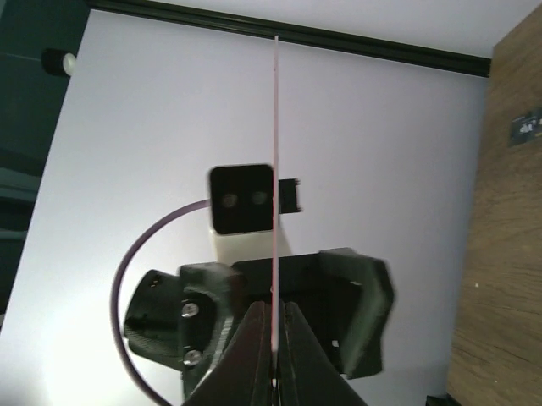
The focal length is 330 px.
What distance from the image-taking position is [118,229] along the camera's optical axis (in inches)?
29.09

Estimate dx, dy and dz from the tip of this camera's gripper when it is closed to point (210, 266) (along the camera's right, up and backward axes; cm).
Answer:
(-2.9, 0.5, -5.6)

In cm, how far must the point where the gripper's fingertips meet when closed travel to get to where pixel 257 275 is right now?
9.1

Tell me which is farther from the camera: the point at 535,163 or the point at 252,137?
the point at 252,137

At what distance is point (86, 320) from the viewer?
0.716 metres

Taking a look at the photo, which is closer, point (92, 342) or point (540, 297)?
point (540, 297)

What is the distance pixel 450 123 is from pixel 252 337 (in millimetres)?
821

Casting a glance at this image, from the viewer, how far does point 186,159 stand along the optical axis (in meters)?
0.755

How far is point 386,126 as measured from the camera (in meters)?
0.753

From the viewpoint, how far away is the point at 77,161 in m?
0.763

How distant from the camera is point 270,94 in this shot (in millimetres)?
771

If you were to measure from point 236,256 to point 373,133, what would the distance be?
634 millimetres

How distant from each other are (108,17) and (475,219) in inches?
37.51

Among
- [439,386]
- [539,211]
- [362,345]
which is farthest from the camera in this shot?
[439,386]

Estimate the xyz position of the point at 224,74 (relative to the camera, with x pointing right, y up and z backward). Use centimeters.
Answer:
(-10.5, 30.6, -78.0)

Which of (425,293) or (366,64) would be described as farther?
(366,64)

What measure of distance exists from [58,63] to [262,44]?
1818 mm

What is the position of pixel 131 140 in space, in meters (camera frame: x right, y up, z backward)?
(-0.320, 0.145, -0.765)

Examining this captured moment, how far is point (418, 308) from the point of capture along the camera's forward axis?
0.699 metres

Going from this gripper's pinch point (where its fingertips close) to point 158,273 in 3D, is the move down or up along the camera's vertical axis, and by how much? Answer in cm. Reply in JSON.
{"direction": "down", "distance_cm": 2.2}

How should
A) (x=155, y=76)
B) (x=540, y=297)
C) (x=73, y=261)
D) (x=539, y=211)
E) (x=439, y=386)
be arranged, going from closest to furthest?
(x=540, y=297) → (x=539, y=211) → (x=439, y=386) → (x=73, y=261) → (x=155, y=76)

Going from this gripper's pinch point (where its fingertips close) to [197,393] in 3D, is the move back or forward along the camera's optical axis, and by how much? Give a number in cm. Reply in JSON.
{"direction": "back", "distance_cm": 4.3}

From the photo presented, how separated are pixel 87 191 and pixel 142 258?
0.207m

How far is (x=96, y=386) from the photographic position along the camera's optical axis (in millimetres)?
698

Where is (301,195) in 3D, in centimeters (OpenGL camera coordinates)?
(7.1, 1.6, -74.3)

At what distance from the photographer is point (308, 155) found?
0.753 m

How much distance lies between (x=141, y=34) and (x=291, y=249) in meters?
0.635
